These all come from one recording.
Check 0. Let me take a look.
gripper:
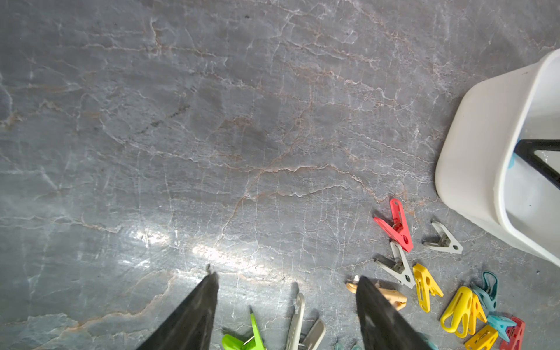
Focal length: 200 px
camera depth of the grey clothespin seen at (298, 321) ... 170 mm
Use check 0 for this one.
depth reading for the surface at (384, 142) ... 195 mm
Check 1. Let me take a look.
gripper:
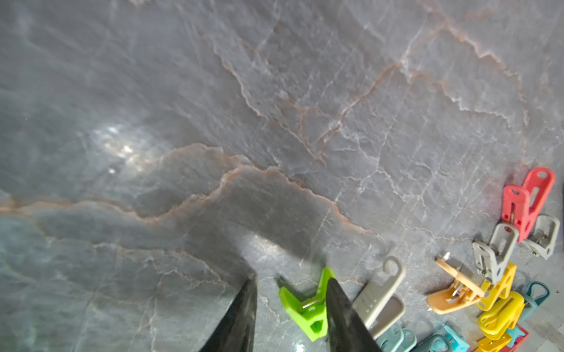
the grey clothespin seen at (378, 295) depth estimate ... 116 mm
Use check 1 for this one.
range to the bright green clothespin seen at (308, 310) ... 97 mm
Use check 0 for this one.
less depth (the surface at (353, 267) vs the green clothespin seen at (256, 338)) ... The green clothespin seen at (256, 338)
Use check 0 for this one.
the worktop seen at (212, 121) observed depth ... 141 mm
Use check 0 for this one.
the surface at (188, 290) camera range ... 147 mm
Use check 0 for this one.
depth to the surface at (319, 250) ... 182 mm
